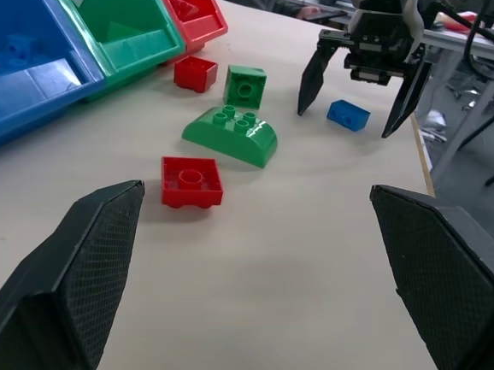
For the red block located at (x=192, y=184) versus the green block located at (x=236, y=133), the deeper object is the green block.
The red block located at (x=192, y=184) is roughly 3 cm across.
Judging from the image, the green block located at (x=236, y=133) is about 6 cm long.
Measured across, the blue brick located at (x=351, y=116) comes to 2 cm.
The length of the blue brick located at (x=351, y=116) is about 4 cm.
The green block located at (x=236, y=133) and the red block located at (x=192, y=184) are 6 cm apart.
The blue brick located at (x=351, y=116) sits 31 cm from the camera.
